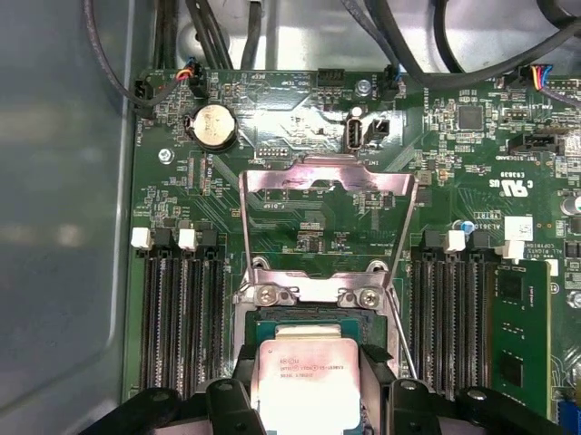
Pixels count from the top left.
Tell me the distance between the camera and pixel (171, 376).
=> around 16.6 centimeters
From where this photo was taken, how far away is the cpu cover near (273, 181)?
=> around 16.6 centimeters
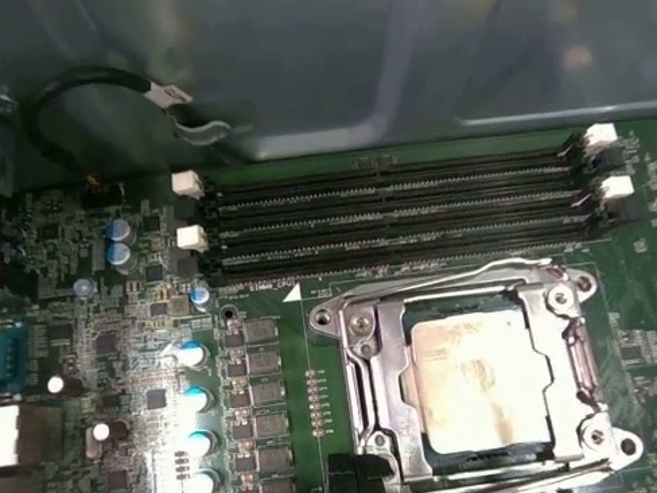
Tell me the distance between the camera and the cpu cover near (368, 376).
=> around 17.4 centimeters
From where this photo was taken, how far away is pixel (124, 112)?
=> around 16.6 centimeters
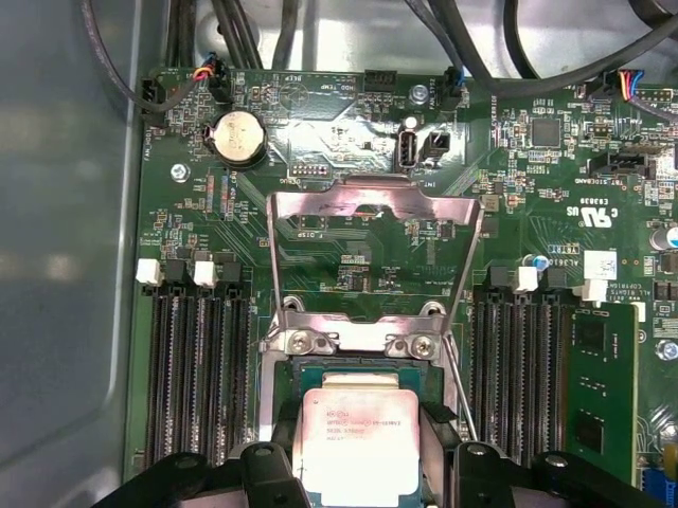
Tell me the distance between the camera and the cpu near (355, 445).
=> around 15.8 centimeters
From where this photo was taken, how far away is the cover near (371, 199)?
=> around 16.4 centimeters
